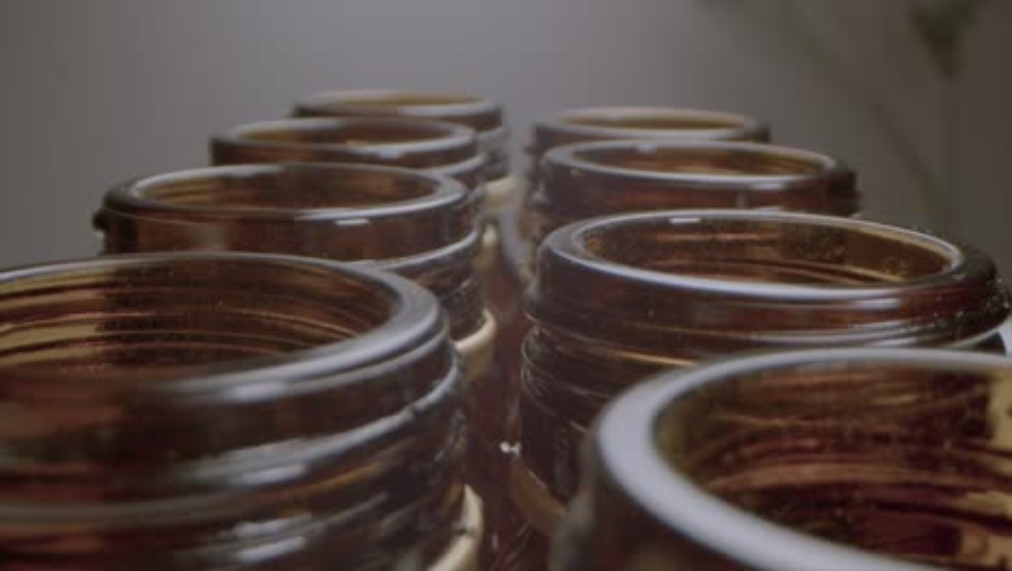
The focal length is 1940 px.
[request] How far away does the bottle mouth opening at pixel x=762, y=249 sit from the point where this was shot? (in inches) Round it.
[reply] 8in
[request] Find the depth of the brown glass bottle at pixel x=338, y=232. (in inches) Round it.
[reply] 8in
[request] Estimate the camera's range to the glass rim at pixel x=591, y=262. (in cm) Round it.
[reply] 19cm
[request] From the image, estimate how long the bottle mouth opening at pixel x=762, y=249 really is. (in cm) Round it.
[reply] 4cm
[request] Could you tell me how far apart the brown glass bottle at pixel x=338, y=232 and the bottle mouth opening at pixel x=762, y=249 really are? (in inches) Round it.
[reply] 2in
